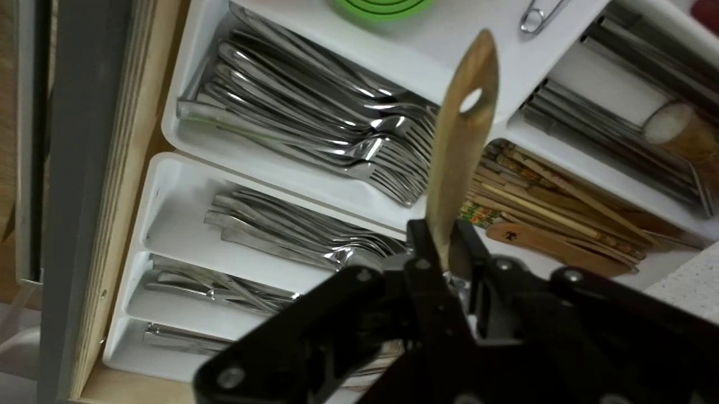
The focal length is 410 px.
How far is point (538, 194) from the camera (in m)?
0.39
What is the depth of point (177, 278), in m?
0.47
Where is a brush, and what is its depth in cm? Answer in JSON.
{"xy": [463, 134], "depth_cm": 14.4}
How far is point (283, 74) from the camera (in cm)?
31.1
